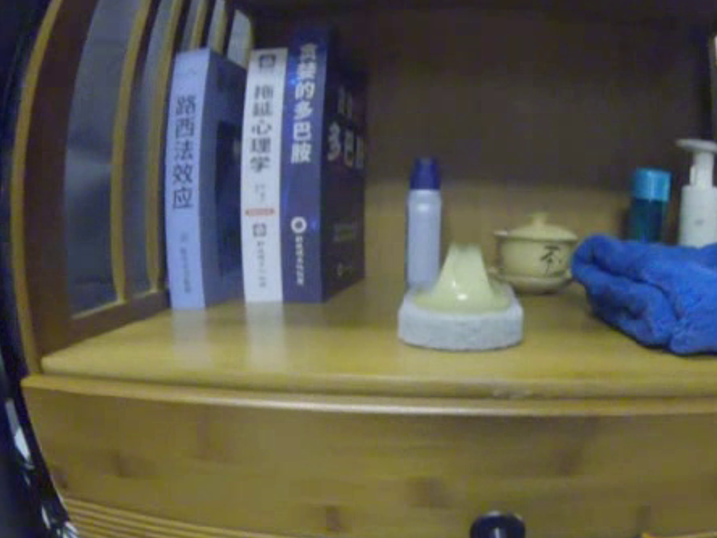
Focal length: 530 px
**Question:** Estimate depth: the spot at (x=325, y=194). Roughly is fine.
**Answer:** 439 mm

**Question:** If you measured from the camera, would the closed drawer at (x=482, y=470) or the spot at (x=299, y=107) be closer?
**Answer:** the closed drawer at (x=482, y=470)

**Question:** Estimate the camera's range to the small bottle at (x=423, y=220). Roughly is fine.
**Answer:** 475 mm

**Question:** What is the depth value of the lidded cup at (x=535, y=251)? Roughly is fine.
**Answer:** 446 mm

